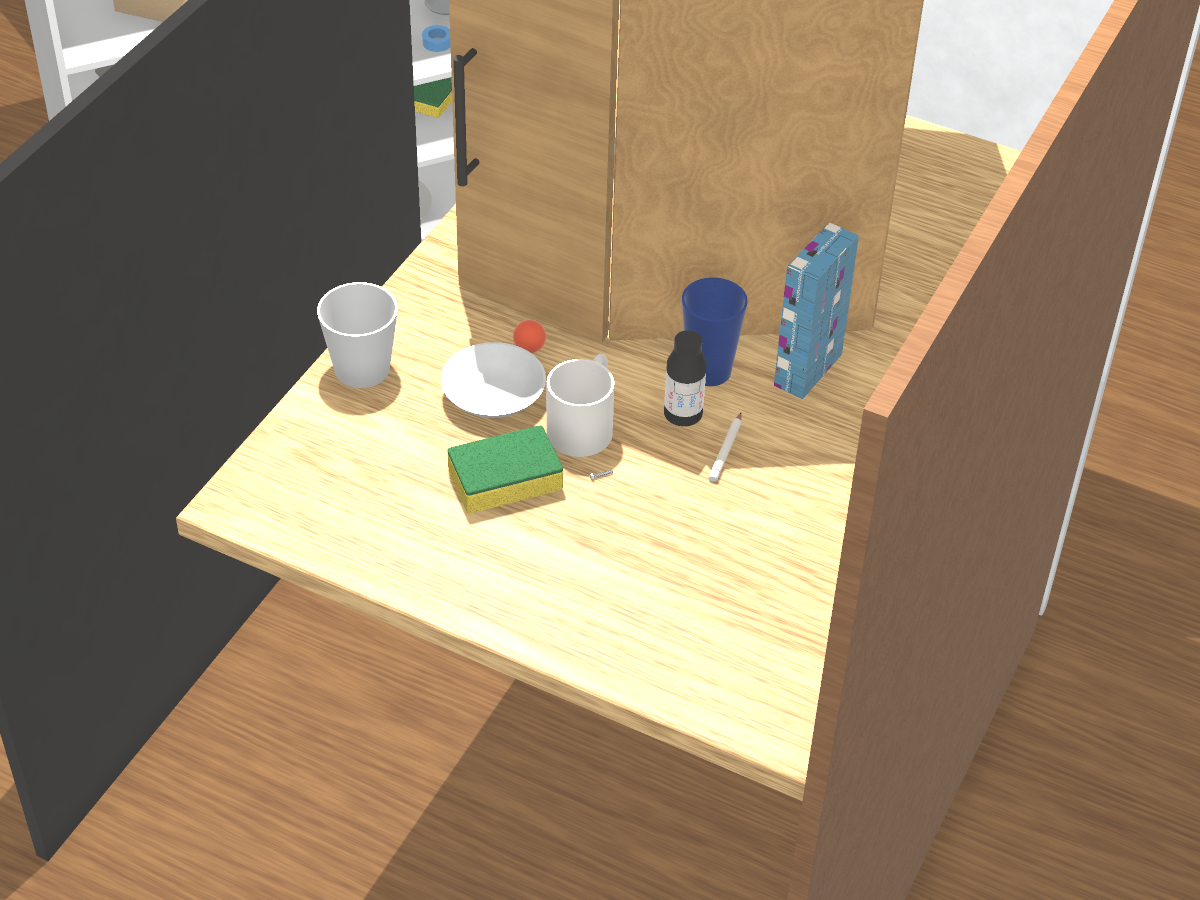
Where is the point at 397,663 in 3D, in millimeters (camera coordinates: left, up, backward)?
(304, -320, -3227)

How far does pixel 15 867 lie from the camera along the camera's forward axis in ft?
9.73

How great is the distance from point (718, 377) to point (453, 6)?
0.50 metres

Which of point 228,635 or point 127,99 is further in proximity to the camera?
point 228,635

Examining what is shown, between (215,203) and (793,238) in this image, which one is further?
(215,203)

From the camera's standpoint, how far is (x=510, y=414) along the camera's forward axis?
233.4 centimetres

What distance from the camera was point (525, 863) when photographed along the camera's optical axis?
298.8 cm

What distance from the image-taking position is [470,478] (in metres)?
2.25

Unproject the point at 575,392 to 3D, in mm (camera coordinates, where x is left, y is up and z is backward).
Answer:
(27, 63, -2348)

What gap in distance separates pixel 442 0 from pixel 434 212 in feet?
1.27

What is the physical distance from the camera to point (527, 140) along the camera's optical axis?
7.535 feet

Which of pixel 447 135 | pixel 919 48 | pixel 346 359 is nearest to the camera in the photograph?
pixel 346 359

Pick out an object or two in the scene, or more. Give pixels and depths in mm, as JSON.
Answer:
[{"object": "pen", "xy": [725, 448], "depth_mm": 2322}, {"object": "cup", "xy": [715, 322], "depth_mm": 2318}]

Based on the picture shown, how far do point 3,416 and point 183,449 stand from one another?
438 mm

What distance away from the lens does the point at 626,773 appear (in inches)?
121.92

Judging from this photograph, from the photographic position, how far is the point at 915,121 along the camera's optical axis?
2748mm

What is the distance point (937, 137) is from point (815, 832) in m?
1.04

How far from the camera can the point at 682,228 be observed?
2339 millimetres
